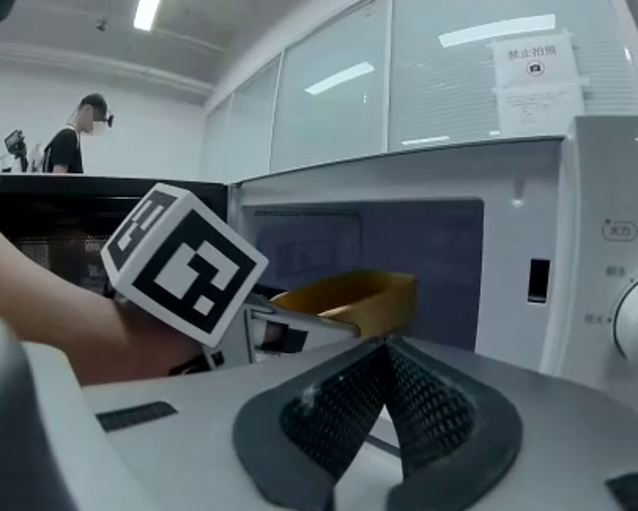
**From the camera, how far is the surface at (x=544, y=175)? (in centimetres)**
7.5

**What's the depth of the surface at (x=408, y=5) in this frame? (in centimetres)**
77.5

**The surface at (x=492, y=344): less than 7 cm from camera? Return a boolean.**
False

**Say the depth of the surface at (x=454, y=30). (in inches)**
25.4

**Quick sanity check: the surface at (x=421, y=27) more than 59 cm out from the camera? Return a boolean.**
True

